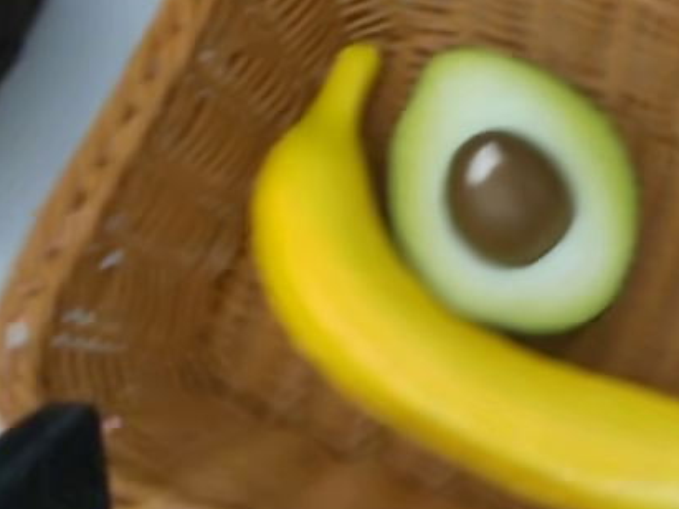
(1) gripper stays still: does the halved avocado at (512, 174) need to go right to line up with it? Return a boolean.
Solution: False
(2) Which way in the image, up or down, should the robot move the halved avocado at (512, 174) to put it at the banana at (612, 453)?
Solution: Down.
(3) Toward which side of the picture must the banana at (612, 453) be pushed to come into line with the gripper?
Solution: Left.
